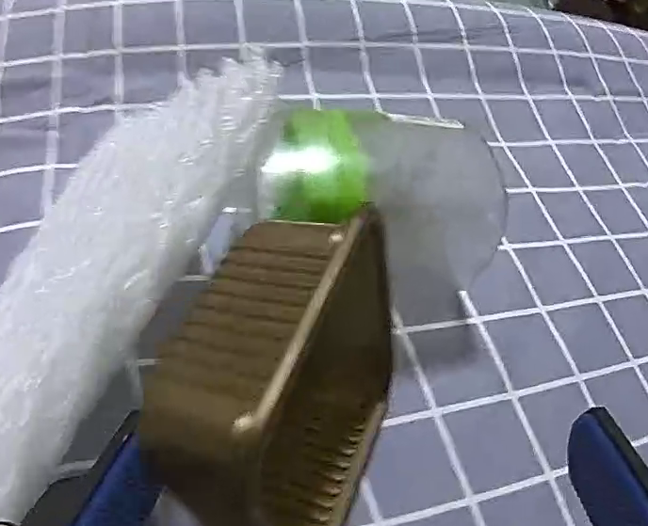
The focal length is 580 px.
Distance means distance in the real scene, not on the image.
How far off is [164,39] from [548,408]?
199mm

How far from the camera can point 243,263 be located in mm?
105

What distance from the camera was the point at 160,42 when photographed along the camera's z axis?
21.9 cm

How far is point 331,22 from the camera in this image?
9.43 inches

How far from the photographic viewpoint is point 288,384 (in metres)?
0.087

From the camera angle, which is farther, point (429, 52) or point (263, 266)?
point (429, 52)

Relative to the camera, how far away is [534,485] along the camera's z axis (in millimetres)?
144

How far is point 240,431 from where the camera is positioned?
0.266 ft

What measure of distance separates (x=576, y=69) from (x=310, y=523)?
25.1 centimetres

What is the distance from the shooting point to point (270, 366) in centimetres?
8.8

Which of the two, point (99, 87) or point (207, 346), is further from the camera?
point (99, 87)

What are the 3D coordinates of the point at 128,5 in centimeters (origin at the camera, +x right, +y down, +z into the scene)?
(-8.5, -11.0, 22.2)

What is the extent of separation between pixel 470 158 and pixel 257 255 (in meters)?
0.078

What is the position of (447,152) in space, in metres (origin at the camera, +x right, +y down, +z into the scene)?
(0.034, -0.030, 0.154)

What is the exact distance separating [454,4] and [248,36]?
0.349 ft

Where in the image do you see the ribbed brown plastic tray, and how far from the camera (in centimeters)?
(282,394), 8.5 centimeters

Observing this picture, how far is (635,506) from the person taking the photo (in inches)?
2.97

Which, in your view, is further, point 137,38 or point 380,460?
point 137,38
